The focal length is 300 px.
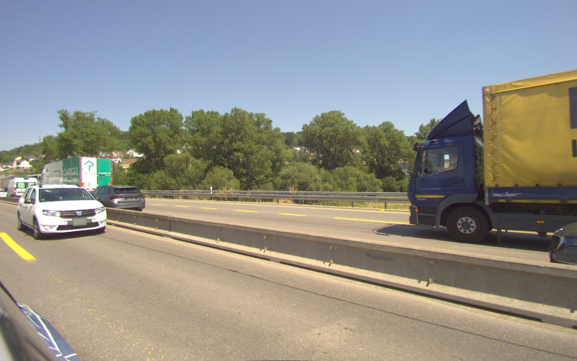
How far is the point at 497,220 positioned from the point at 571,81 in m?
3.03

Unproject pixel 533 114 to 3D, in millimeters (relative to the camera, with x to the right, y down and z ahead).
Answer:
(5182, -1305, 6220)

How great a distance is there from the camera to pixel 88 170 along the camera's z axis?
26.4 metres

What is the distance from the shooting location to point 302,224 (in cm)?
1020

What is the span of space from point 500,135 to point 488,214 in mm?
2367

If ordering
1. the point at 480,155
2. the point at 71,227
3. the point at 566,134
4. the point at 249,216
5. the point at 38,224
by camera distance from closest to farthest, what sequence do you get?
the point at 566,134, the point at 480,155, the point at 38,224, the point at 71,227, the point at 249,216

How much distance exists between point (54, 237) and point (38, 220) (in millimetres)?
1532

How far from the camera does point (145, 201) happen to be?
14233 mm

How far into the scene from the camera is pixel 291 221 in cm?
1128

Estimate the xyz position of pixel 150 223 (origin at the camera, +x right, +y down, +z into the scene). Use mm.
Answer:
(-3969, 1271, 8925)

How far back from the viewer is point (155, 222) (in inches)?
345

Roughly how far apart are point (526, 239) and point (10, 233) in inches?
558

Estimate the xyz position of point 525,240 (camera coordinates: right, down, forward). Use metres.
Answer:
(5.65, 1.40, 7.03)

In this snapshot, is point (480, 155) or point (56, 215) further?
point (56, 215)

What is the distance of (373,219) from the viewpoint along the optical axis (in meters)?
11.4

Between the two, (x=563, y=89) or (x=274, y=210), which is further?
(x=274, y=210)

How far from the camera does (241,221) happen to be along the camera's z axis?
439 inches

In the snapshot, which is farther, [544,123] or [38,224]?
[38,224]

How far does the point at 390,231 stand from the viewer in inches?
344

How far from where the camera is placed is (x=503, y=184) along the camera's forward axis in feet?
24.8

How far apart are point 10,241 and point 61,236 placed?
3.57ft

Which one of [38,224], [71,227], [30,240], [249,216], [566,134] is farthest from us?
[249,216]

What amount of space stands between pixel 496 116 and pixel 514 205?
204cm
